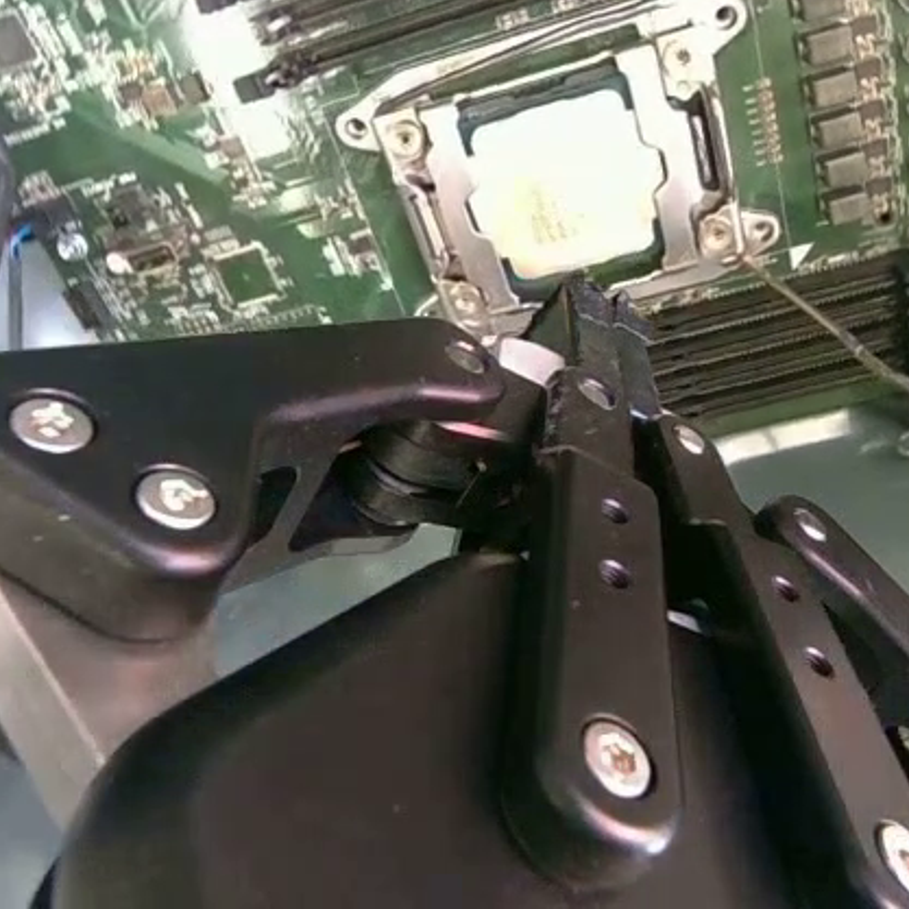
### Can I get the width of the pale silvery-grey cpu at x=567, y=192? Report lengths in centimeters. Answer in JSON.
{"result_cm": 4.9}

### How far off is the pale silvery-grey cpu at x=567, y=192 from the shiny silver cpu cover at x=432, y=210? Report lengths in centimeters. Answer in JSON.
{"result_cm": 3.5}

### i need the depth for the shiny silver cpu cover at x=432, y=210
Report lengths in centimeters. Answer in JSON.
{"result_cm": 22.3}

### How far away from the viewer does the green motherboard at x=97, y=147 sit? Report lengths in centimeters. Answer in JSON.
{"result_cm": 22.2}

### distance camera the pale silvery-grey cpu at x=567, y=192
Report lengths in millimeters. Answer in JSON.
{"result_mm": 218}

